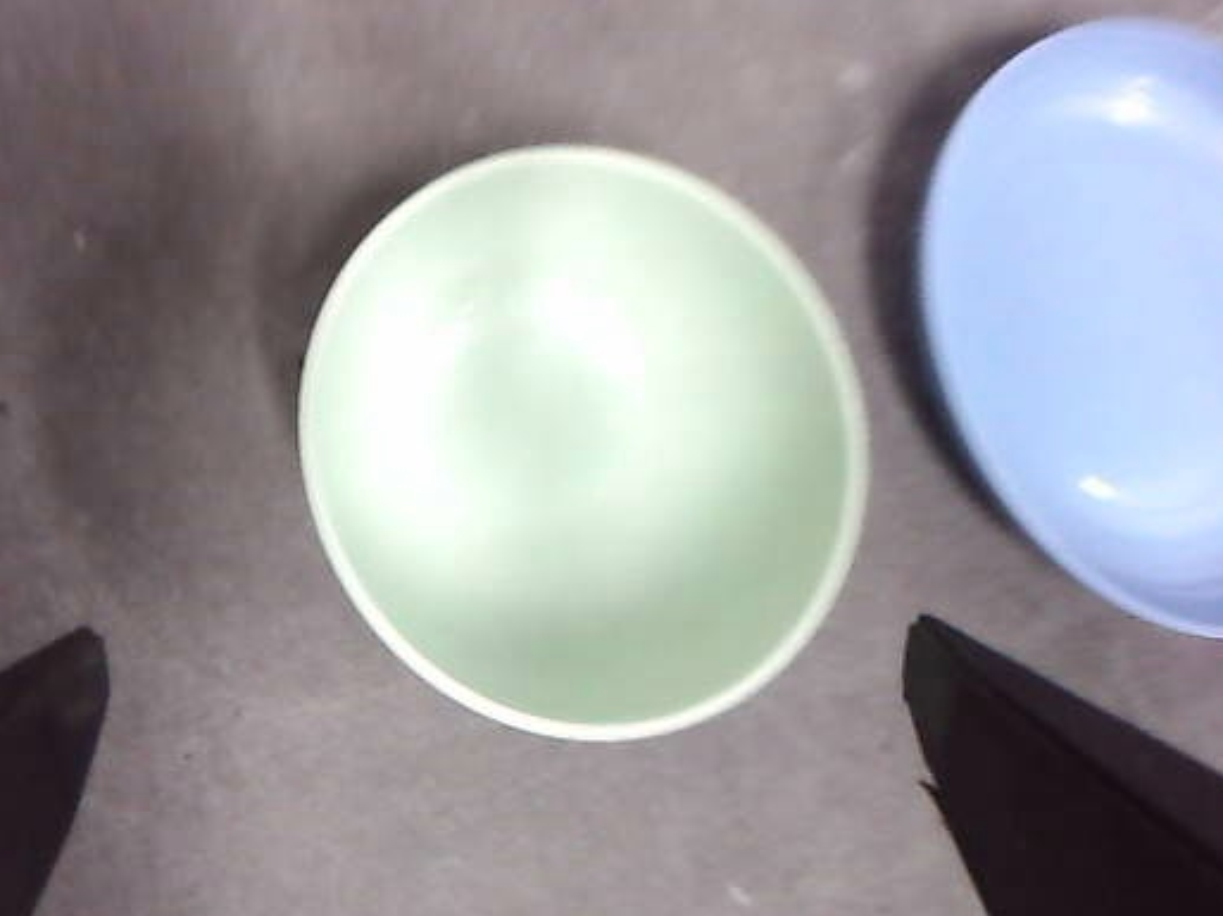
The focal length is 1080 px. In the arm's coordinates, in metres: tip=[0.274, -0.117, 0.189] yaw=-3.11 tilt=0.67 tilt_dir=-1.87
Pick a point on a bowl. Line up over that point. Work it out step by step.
Bowl: at (584, 443)
Where the gripper would land: (355, 678)
Gap right in the image ~ 0.060 m
Gap up in the image ~ 0.063 m
Image right, in the arm's axes = (cos(yaw), sin(yaw)) = (cos(-3.11), sin(-3.11)) = (-1.000, -0.032)
Image up, in the arm's axes = (-sin(yaw), cos(yaw)) = (0.032, -1.000)
Move = gap right * image right + gap up * image up = 0.060 * (-1.000, -0.032) + 0.063 * (0.032, -1.000) = (-0.058, -0.065) m
Goal = tip + move = (0.274, -0.117) + (-0.058, -0.065) = (0.216, -0.182) m
Length of the move = sqrt((-0.058)**2 + (-0.065)**2) = 0.087 m
Lined up before the move (within 0.02 m)? 0.087 >= 0.02, so no
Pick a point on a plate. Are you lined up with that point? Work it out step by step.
Plate: at (1121, 322)
Where the gripper would land: (355, 678)
Gap right in the image ~ 0.243 m
Gap up in the image ~ 0.112 m
Image right, in the arm's axes = (cos(yaw), sin(yaw)) = (cos(-3.11), sin(-3.11)) = (-1.000, -0.032)
Image up, in the arm's axes = (-sin(yaw), cos(yaw)) = (0.032, -1.000)
Move = gap right * image right + gap up * image up = 0.243 * (-1.000, -0.032) + 0.112 * (0.032, -1.000) = (-0.239, -0.120) m
Goal = tip + move = (0.274, -0.117) + (-0.239, -0.120) = (0.035, -0.237) m
Length of the move = sqrt((-0.239)**2 + (-0.120)**2) = 0.267 m
Lined up (within 0.02 m)? 0.267 >= 0.02, so no
